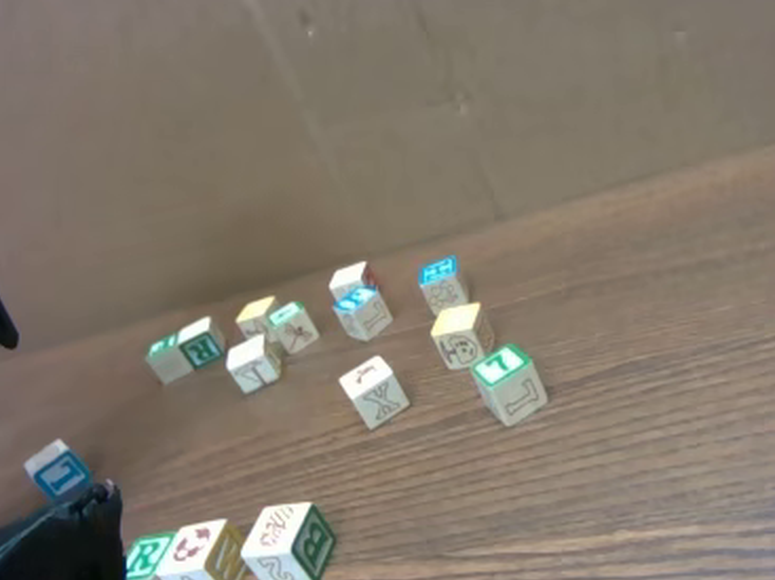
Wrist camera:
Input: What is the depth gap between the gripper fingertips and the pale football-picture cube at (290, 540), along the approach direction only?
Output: Roughly 17.7 cm
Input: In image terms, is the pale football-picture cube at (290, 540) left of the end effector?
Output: Yep
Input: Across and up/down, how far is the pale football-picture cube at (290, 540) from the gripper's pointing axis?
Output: 9.8 cm to the left, 18.7 cm down
